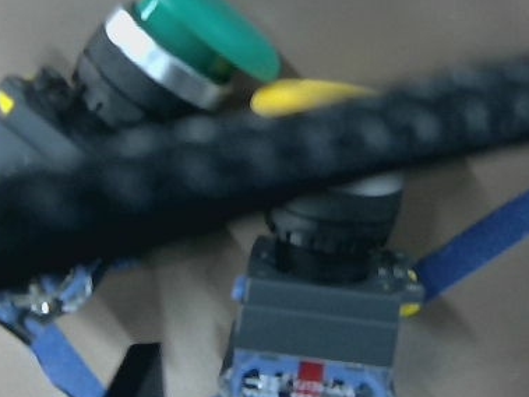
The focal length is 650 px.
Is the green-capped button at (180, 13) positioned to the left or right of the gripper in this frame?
left
